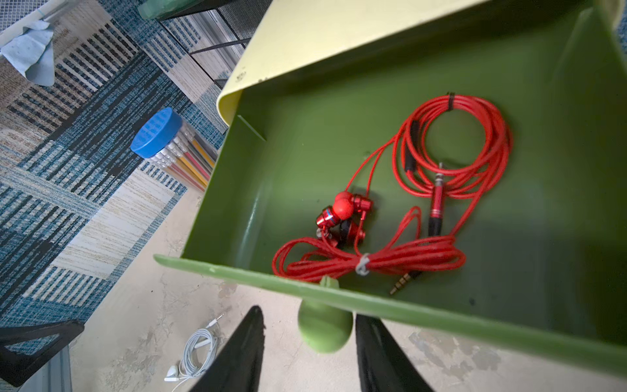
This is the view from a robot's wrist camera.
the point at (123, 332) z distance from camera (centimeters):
42.2
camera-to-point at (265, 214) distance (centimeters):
16.7
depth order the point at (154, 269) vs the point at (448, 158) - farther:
point at (154, 269)
